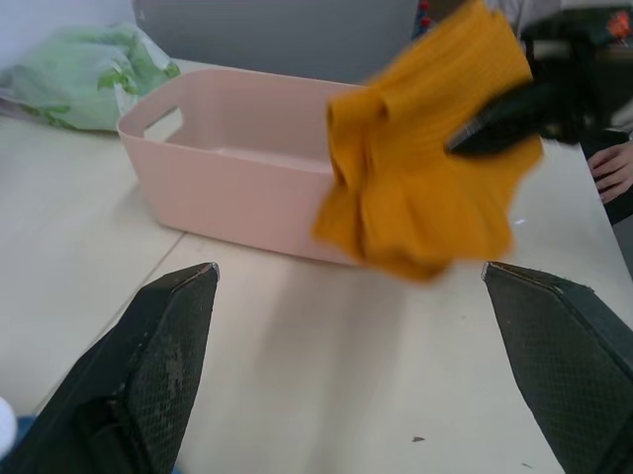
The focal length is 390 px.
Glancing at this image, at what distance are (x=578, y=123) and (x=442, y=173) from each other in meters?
0.073

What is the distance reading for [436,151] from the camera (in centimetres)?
19.5

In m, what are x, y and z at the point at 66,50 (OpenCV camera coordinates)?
(-0.320, -0.238, 0.490)

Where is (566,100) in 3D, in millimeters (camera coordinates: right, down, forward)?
(124, -68, 191)

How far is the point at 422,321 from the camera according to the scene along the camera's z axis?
0.303 metres

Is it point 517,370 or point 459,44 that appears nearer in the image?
point 517,370

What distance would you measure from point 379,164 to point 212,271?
12.2cm

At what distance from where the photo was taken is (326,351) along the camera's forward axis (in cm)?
28.1

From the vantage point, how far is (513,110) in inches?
7.44

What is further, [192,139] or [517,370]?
[192,139]

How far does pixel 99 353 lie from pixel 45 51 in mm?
595

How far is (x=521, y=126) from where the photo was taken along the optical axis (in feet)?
0.634

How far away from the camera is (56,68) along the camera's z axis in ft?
1.557

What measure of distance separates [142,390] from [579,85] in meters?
0.223

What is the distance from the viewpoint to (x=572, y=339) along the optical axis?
6.8cm

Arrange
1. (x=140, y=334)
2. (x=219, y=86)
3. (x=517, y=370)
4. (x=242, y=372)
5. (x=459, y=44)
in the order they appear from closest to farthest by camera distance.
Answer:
(x=140, y=334), (x=517, y=370), (x=459, y=44), (x=242, y=372), (x=219, y=86)

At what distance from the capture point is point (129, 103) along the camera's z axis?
0.477m

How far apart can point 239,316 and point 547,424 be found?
25.0cm

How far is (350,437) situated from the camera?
0.237 m

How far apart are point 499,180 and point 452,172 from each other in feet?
0.091

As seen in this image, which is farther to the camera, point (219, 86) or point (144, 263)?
point (219, 86)

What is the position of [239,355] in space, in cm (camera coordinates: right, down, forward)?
(-5.5, 8.4, 27.4)

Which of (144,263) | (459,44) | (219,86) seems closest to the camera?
(459,44)
